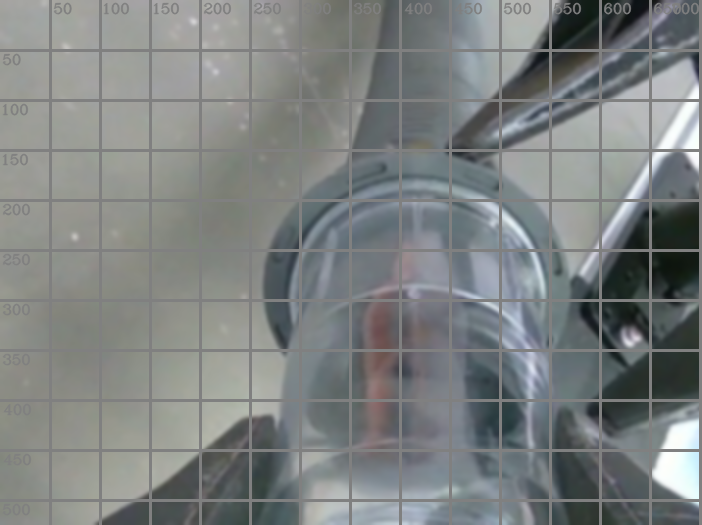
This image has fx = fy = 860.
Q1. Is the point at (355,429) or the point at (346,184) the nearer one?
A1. point at (355,429)

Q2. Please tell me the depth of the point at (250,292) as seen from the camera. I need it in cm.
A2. 36.9

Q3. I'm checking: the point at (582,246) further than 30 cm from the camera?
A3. yes

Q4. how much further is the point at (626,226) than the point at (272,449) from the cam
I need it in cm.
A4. 43.0

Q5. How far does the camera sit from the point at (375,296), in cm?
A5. 15.1

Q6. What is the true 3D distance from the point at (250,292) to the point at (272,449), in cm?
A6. 24.3

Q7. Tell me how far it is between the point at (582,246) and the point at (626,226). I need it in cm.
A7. 4.8

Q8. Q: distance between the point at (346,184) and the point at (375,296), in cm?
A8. 4.1

